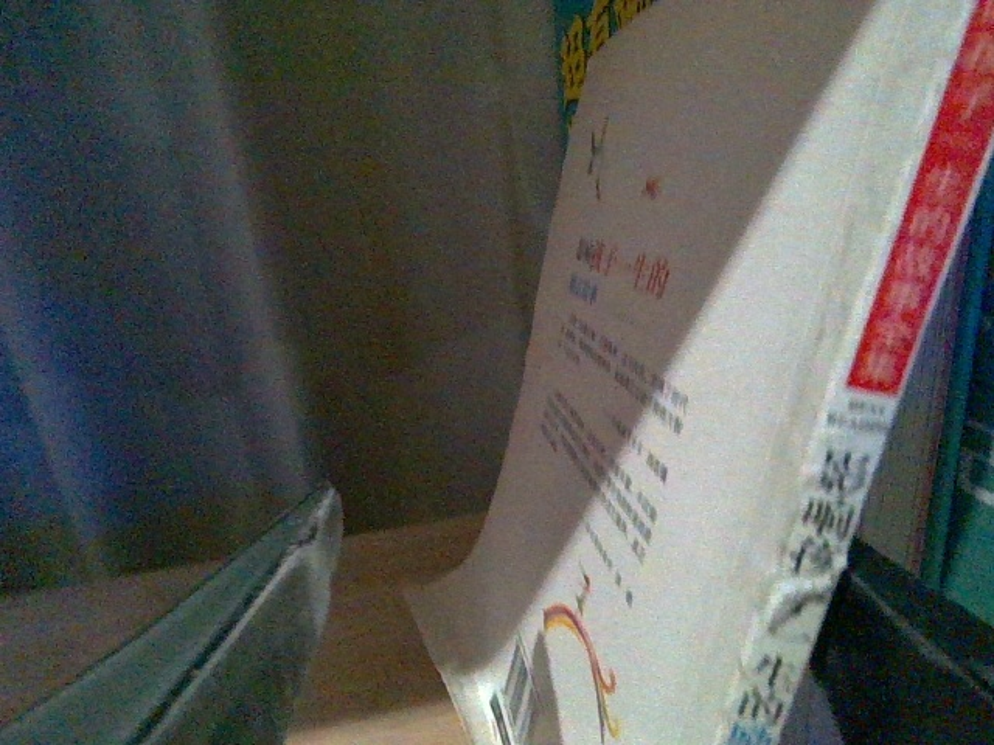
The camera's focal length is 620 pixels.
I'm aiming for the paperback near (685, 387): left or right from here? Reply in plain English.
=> To bring the tool in line with the paperback near (685, 387), nudge it right.
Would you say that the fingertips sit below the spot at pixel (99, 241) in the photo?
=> Yep.
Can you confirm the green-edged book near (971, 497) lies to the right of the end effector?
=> Yep
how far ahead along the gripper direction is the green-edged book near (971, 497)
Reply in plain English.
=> The approach-axis offset between the TCP and the green-edged book near (971, 497) is 23 millimetres.
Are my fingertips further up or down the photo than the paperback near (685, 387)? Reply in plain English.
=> The fingertips are further down in the photo.
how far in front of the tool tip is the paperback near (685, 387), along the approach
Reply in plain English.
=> The remaining forward travel before the fingers are even with the paperback near (685, 387) is 12 millimetres.
